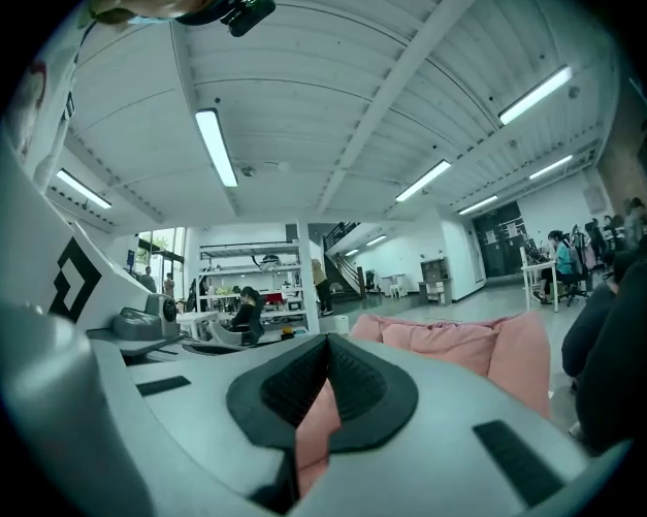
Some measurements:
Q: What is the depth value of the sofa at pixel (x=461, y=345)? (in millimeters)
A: 300 millimeters.
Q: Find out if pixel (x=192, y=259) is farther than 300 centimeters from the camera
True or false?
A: True.
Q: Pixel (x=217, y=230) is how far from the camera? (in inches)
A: 251.2 inches.
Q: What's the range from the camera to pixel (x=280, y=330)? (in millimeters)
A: 2846 millimeters.
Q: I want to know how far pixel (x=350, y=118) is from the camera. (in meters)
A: 1.484 meters.
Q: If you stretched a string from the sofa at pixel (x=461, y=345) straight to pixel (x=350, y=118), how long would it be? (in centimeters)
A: 227.6 centimeters.
